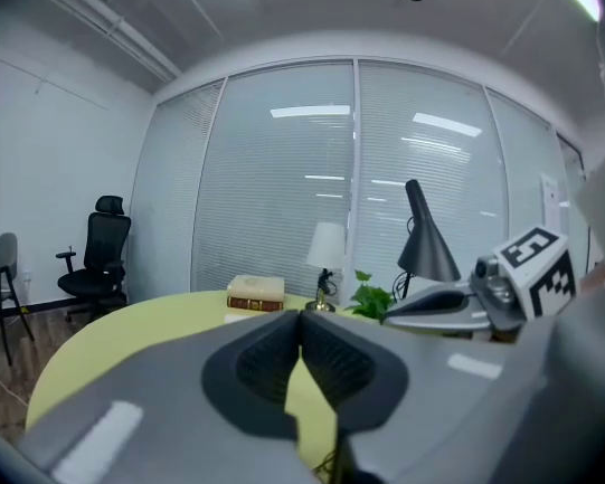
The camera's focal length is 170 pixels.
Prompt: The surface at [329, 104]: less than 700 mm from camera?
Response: No.

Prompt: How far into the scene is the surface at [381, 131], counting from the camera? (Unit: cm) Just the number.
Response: 84.0

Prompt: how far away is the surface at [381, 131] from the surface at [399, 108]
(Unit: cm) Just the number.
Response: 23.5

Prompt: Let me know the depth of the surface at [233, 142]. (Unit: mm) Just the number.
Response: 1022

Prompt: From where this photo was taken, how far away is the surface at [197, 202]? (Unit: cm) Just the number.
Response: 109.1

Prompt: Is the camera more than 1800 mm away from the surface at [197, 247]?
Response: No.

